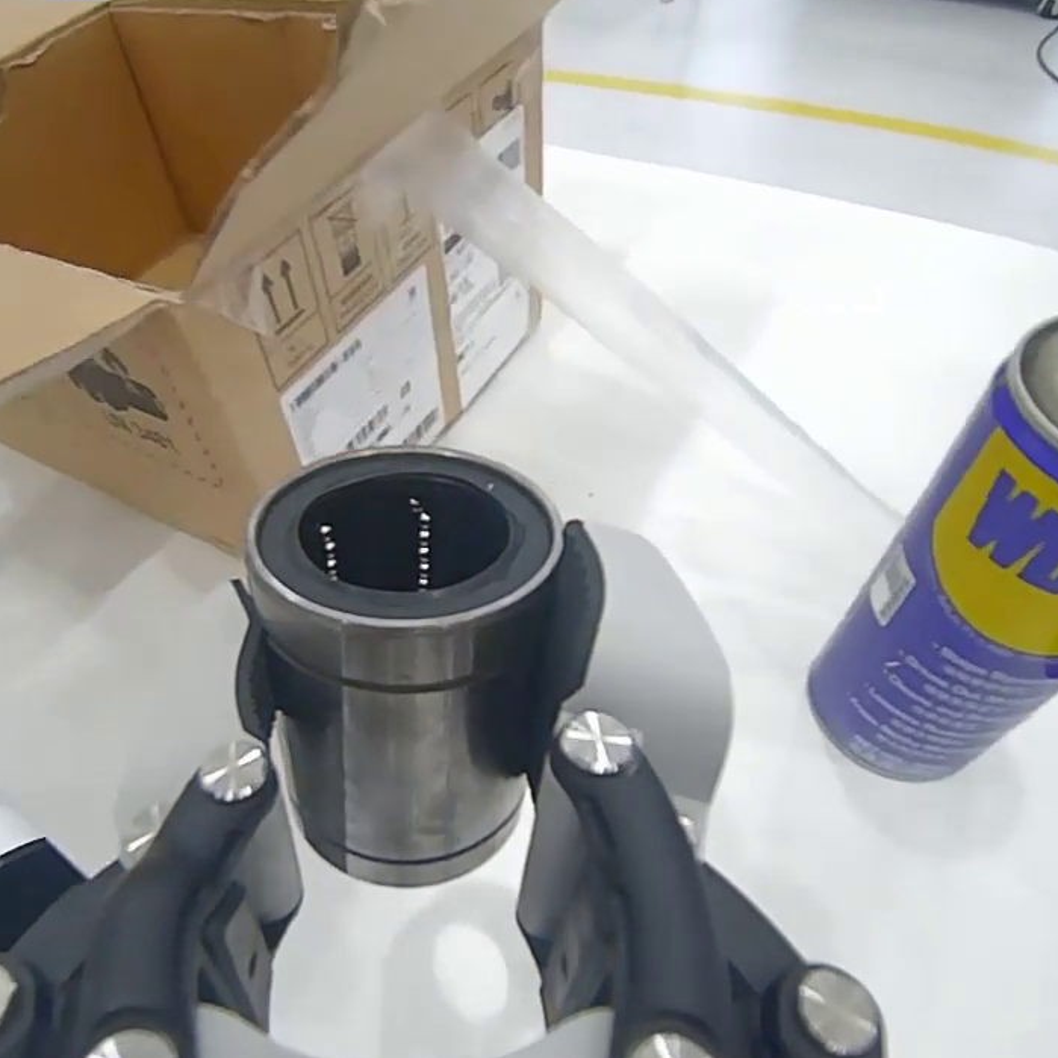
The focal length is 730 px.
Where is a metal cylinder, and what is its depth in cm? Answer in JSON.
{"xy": [439, 693], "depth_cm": 10.0}
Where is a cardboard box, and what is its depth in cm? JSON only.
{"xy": [224, 138], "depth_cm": 46.6}
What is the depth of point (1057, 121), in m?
1.779
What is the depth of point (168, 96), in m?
0.464
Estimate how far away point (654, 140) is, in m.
1.969
